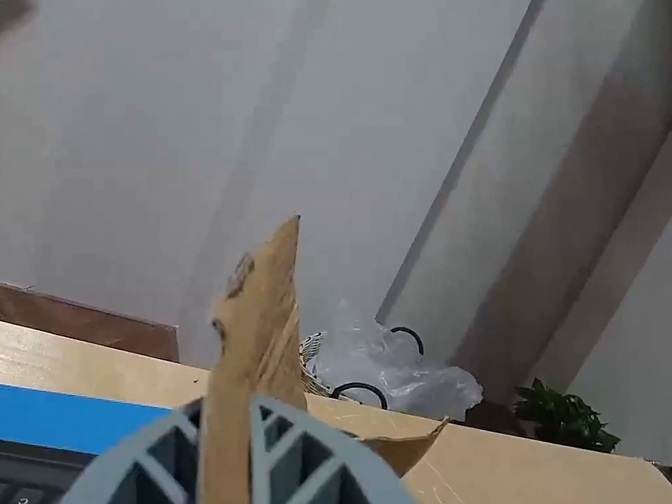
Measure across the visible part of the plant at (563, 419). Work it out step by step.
Actual size ≈ 33.5 cm
Edge pixels: (518, 399), (616, 443)
Apparent size = √((616 − 518)² + (443 − 399)²) = 107 px
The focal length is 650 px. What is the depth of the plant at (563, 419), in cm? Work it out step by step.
Distance = focal length × actual size ÷ apparent size = 650 × 33.5 ÷ 107 = 203.5 cm
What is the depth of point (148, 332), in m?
1.962
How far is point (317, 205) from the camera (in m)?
1.725
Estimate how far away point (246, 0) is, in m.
1.682
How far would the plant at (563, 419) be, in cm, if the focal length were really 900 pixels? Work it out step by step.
Distance = focal length × actual size ÷ apparent size = 900 × 33.5 ÷ 107 = 281.8 cm
